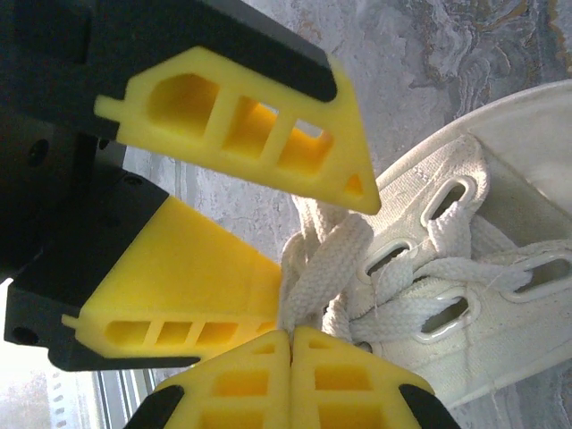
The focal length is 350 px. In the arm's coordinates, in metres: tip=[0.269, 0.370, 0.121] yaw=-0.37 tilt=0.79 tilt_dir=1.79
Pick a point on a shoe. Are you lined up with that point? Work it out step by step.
Shoe: pixel (450, 283)
Going straight down, the gripper lands at: (387, 313)
Error right in the picture ≈ 0.037 m
Error up in the picture ≈ 0.015 m
Picture right, in the arm's axes = (cos(yaw), sin(yaw)) = (cos(-0.37), sin(-0.37)) = (0.932, -0.362)
Picture up, in the arm's axes = (-sin(yaw), cos(yaw)) = (0.362, 0.932)
Move = error right × picture right + error up × picture up = 0.037 × (0.932, -0.362) + 0.015 × (0.362, 0.932) = (0.040, 0.001) m
New position = tip + move = (0.269, 0.370) + (0.040, 0.001) = (0.309, 0.371) m
Length of the move = √(0.040² + 0.001²) = 0.040 m
Lined up (within 0.02 m)? 0.040 ≥ 0.02, so no
